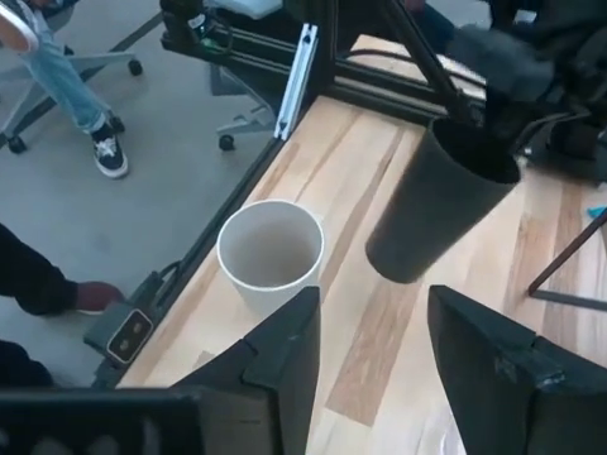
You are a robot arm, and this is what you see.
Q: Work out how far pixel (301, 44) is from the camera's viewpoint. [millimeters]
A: Approximately 547 millimeters.
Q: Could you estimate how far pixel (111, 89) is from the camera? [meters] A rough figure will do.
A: Approximately 2.00 meters.
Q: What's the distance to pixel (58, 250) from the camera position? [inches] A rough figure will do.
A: Approximately 58 inches.
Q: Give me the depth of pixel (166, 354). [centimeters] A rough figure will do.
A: Approximately 41 centimeters.
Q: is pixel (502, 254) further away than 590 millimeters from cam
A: No.
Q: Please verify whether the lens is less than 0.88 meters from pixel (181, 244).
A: No.
